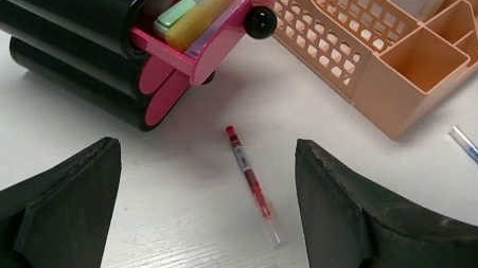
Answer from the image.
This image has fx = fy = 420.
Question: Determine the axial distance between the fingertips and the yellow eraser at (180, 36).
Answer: approx. 7.4 inches

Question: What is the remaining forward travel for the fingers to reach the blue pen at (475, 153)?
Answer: approx. 6.8 inches

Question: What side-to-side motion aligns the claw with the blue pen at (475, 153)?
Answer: right by 11.5 inches

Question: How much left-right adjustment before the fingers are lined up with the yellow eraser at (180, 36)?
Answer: left by 1.2 inches

